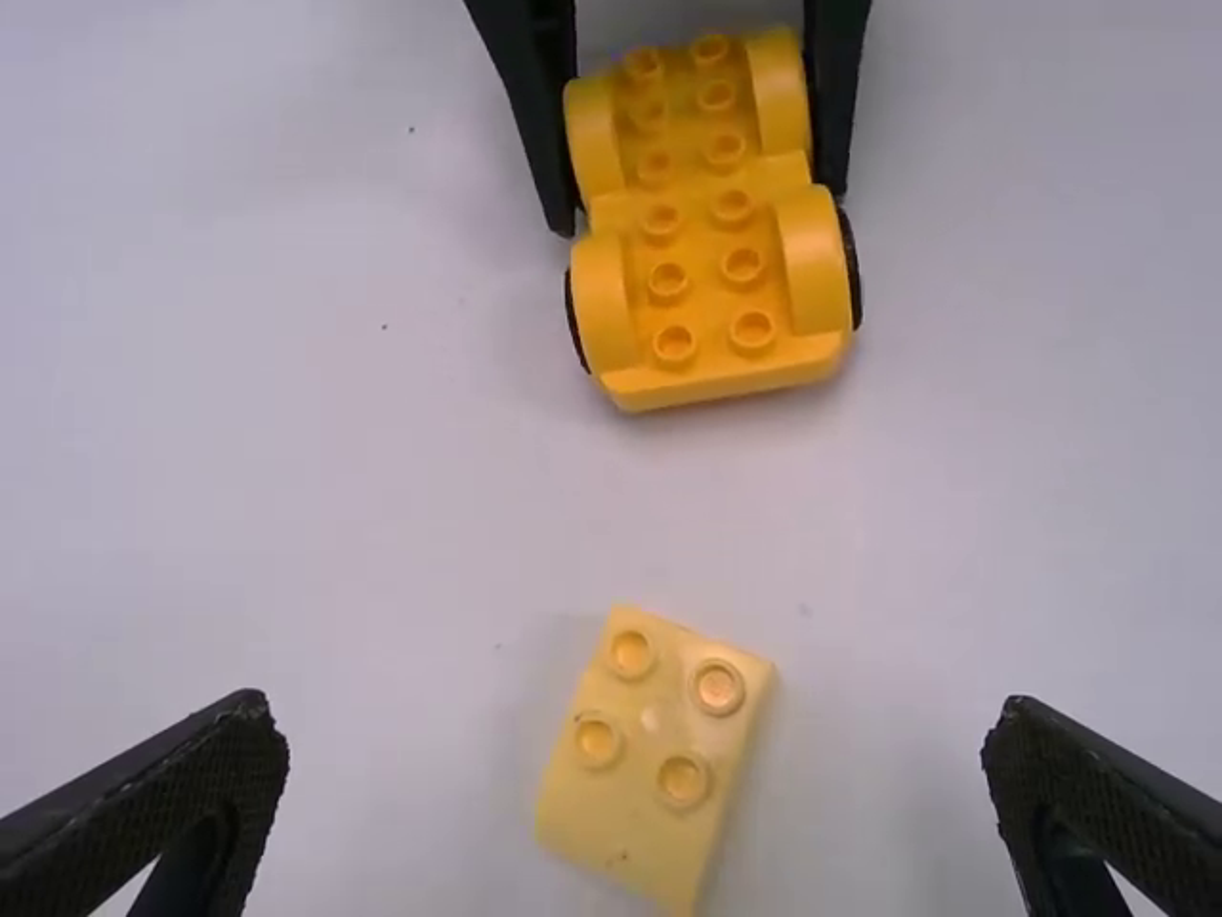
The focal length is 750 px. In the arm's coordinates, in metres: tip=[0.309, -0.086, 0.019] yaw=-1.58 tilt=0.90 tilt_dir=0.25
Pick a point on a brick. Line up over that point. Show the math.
Brick: at (655, 761)
Going straight down, the gripper lands at: (696, 747)
Error right in the picture ~ -0.008 m
Error up in the picture ~ -0.002 m
Picture right, in the arm's axes = (cos(yaw), sin(yaw)) = (cos(-1.58), sin(-1.58)) = (-0.009, -1.000)
Picture up, in the arm's axes = (-sin(yaw), cos(yaw)) = (1.000, -0.009)
Move = error right * picture right + error up * picture up = -0.008 * (-0.009, -1.000) + (-0.002) * (1.000, -0.009) = (-0.002, 0.008) m
New position = tip + move = (0.309, -0.086) + (-0.002, 0.008) = (0.307, -0.078) m
Length of the move = sqrt((-0.002)**2 + 0.008**2) = 0.008 m
Lined up before moving (within 0.02 m)? 0.008 < 0.02, so yes
